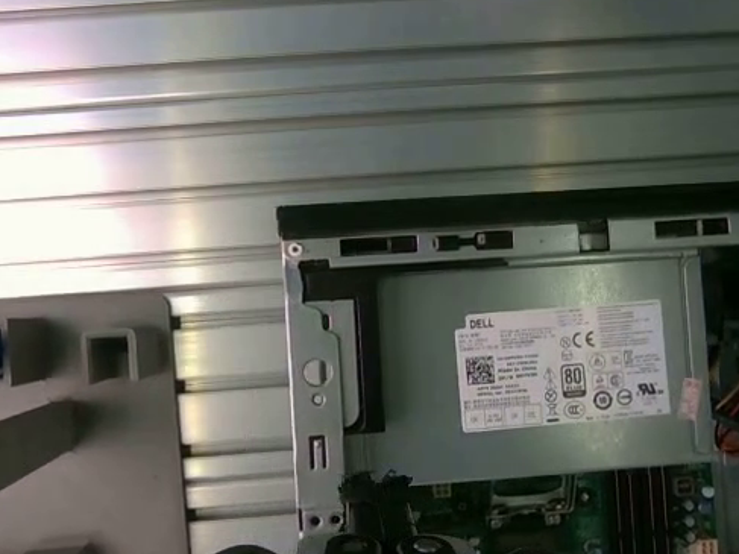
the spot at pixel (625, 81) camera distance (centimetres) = 39.6
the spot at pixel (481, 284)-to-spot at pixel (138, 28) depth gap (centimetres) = 15.0
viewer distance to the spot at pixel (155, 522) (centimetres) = 35.1
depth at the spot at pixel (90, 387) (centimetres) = 35.1
